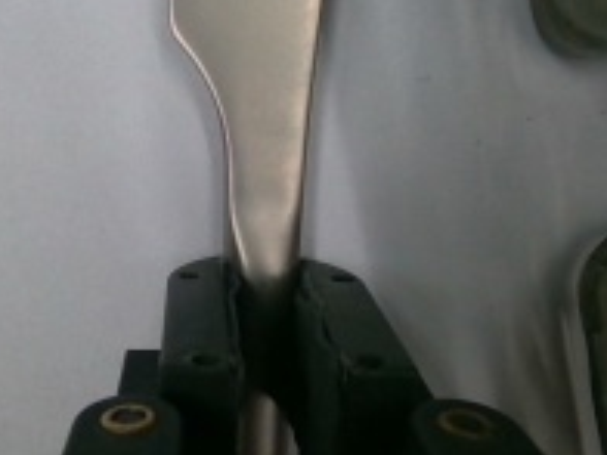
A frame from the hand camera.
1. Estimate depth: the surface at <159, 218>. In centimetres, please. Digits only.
9.9
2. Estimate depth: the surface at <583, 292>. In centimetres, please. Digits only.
11.1
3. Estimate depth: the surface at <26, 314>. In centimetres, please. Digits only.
9.8
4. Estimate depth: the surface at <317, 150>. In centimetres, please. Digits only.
10.2
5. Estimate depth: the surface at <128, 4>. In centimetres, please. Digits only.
9.4
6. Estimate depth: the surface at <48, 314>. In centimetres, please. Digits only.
9.9
